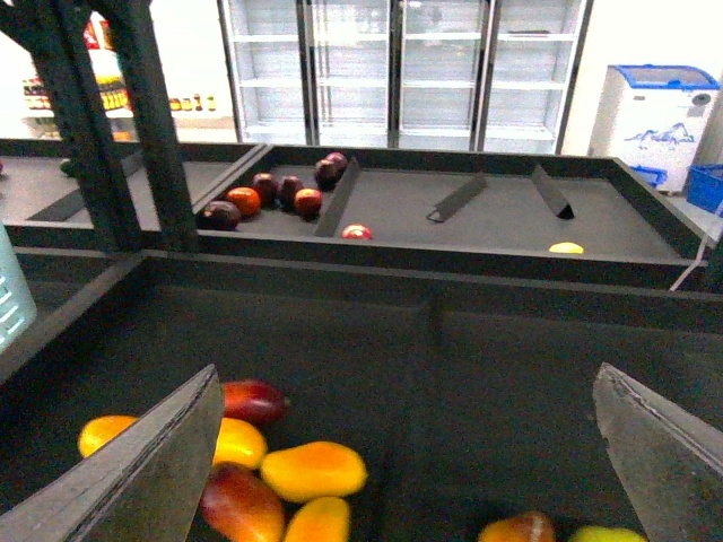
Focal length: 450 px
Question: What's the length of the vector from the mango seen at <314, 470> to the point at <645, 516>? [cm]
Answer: 45.7 centimetres

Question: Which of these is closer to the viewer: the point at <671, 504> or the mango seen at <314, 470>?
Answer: the point at <671, 504>

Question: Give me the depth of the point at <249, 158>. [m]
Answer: 1.495 metres

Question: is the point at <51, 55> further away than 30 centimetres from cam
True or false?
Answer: true

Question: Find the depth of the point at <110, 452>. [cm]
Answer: 7.1 centimetres

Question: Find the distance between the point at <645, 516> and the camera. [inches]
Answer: 3.3 inches

